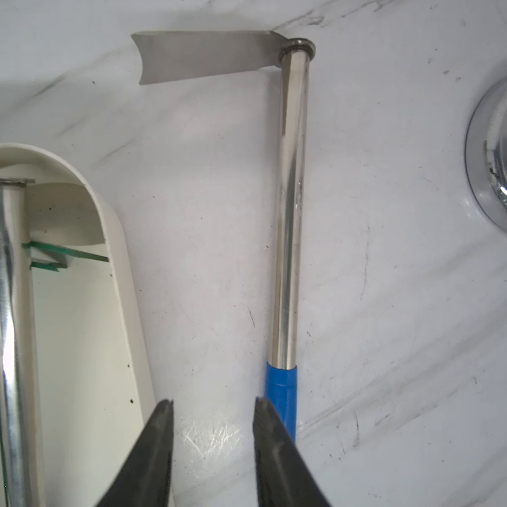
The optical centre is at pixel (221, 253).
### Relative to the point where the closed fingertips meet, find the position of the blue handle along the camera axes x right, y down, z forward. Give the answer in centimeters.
(5.0, 4.2, 13.0)

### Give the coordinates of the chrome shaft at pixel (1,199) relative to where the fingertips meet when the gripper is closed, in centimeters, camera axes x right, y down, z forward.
(-11.3, -7.7, 5.4)

